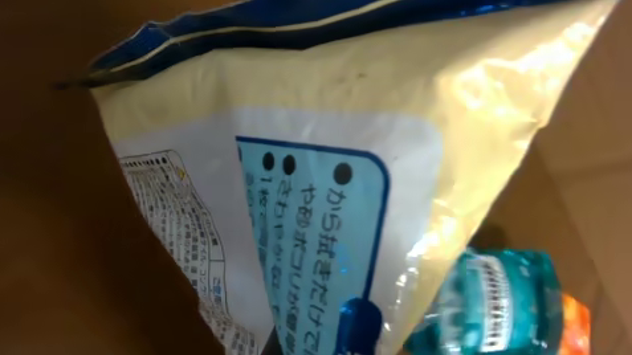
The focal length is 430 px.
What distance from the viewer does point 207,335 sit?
18.8cm

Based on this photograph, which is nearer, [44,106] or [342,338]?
[342,338]

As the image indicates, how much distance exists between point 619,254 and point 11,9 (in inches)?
19.31

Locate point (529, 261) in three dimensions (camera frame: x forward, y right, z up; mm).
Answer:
(292, 146, -58)

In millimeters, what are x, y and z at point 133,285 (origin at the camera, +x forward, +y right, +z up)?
(176, -76, -45)

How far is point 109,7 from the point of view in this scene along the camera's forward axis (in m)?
0.201

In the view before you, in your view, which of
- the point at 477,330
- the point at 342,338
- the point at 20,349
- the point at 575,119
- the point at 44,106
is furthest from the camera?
the point at 575,119

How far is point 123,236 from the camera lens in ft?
0.588

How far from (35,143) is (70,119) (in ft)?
0.056

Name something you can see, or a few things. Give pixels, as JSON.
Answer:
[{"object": "printed pouch", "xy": [290, 135]}]

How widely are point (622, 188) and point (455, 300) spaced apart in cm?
24.1

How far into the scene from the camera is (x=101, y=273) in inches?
6.72

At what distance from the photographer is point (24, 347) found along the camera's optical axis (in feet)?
0.493

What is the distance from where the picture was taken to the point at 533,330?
0.270m

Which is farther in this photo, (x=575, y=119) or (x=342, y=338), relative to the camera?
(x=575, y=119)

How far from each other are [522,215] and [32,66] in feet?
1.175

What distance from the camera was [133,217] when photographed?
0.183m

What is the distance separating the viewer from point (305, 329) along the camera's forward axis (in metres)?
0.063
